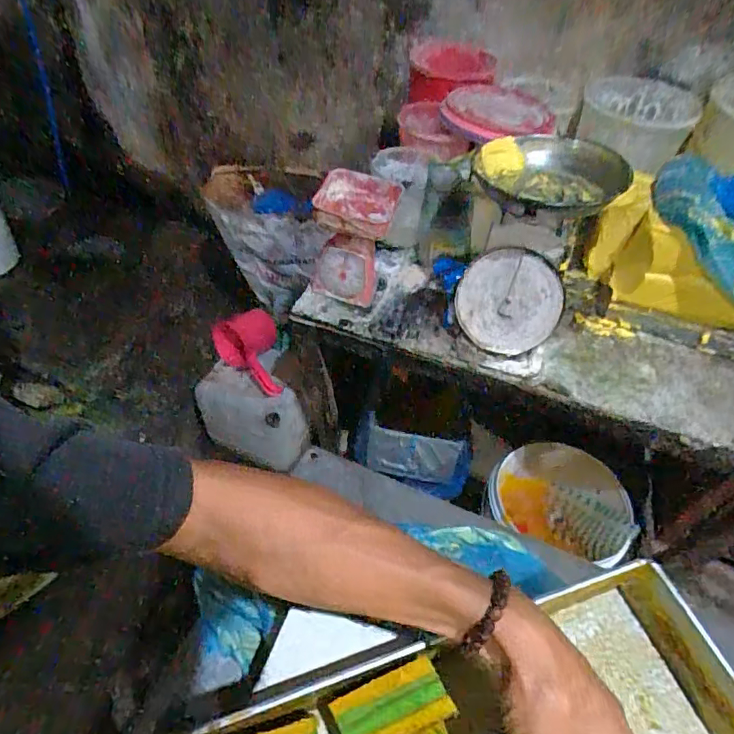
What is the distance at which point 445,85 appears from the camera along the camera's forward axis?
45.07 inches

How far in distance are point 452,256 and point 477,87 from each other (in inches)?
14.96

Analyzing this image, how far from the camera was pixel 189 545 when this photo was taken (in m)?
0.314

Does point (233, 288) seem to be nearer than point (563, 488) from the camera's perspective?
No

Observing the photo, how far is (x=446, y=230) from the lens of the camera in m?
0.944

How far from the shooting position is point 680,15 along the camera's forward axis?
950 mm

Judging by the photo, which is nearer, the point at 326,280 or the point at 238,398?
the point at 326,280

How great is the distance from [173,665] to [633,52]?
4.149ft

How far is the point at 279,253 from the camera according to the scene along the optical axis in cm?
138.3

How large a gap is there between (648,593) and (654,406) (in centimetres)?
52.0

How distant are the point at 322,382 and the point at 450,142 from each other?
0.582 m

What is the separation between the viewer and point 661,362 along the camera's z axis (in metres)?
0.895

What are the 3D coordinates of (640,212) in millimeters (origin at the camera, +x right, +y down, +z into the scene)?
(495, -279, 906)

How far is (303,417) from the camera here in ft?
4.271

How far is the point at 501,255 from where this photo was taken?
839 mm

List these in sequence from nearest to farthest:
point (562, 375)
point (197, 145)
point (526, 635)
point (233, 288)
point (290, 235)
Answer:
point (526, 635)
point (562, 375)
point (290, 235)
point (197, 145)
point (233, 288)

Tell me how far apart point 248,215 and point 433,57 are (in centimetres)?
64.1

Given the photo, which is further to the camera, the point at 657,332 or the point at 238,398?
the point at 238,398

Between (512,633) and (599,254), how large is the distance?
88.6 centimetres

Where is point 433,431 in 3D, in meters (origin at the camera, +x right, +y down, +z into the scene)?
(0.157, 0.154, 1.186)

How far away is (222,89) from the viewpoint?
1299mm

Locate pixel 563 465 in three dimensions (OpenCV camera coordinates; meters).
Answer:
(0.459, 0.232, 1.172)

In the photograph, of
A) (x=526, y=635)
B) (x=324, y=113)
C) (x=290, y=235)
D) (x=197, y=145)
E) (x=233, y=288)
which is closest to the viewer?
(x=526, y=635)
